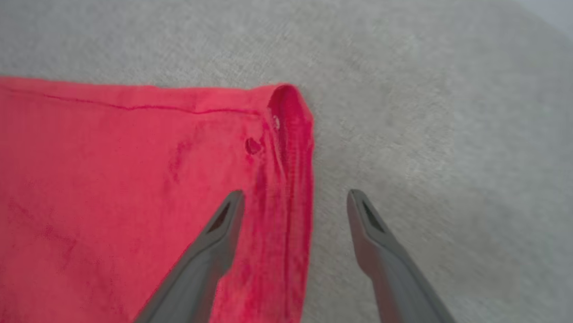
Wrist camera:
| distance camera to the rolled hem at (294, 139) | 16 centimeters |
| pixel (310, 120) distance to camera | 16 centimeters |
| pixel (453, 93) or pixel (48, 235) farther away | Pixel (453, 93) |
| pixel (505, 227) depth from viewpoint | 16 centimeters |
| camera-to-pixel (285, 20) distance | 18 centimeters |
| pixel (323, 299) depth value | 15 centimeters |
